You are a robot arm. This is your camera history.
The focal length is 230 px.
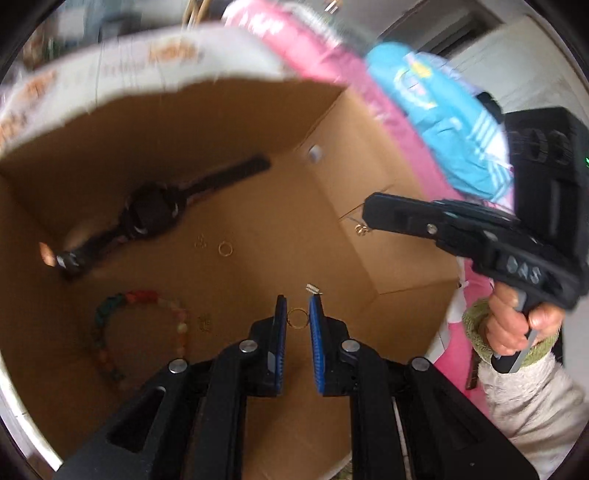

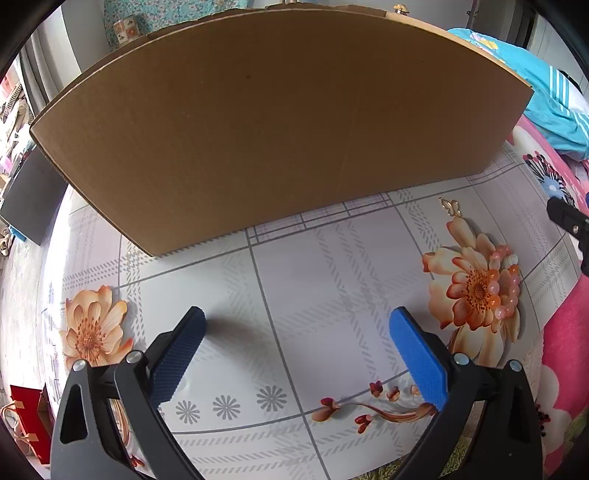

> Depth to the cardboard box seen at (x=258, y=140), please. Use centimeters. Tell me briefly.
7.8 cm.
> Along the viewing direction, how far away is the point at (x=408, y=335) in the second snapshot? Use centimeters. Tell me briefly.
About 8.4 cm.
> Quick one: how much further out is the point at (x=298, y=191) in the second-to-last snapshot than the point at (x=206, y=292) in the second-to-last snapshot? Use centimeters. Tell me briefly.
Approximately 7.3 cm.
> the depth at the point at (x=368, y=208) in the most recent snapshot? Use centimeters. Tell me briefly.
About 14.1 cm.
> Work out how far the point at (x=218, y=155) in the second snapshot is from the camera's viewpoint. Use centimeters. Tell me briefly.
Its depth is about 7.8 cm.
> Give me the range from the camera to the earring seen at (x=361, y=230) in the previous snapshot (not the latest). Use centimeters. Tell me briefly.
Around 24.1 cm.
